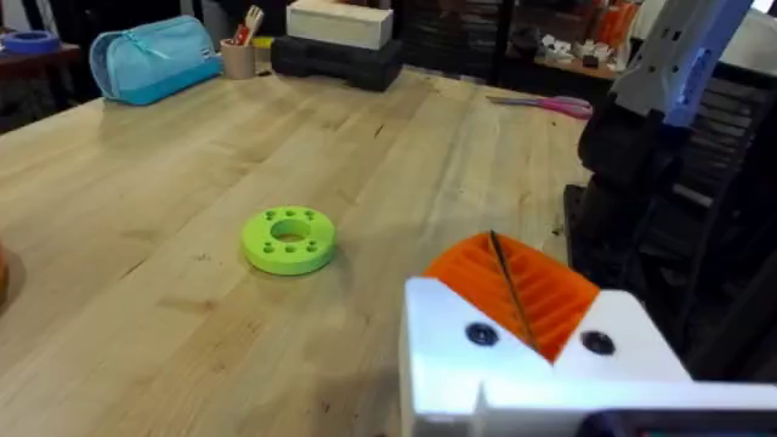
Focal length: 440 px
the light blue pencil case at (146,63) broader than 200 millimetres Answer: No
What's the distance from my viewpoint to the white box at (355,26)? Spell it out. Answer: Eight hundred forty-six millimetres
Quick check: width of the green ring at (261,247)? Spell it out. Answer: Eighty-six millimetres
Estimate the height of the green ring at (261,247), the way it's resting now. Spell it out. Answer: Twenty millimetres
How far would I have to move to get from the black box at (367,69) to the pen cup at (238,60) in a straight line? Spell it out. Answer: Two hundred thirty-two millimetres
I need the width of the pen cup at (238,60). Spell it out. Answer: Fifty-five millimetres
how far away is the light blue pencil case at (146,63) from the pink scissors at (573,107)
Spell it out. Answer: Seven hundred forty-nine millimetres
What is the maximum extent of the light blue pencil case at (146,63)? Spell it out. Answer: Two hundred five millimetres
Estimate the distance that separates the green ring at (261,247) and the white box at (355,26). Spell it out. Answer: Five hundred ninety-eight millimetres
